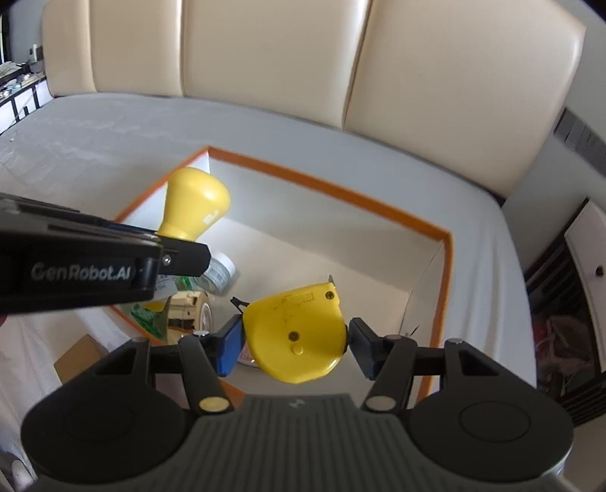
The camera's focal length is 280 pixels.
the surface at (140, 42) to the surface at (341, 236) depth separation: 0.231 m
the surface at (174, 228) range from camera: 0.141 m
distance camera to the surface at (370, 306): 0.323 m
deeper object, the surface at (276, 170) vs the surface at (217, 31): the surface at (217, 31)
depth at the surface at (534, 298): 0.782 m
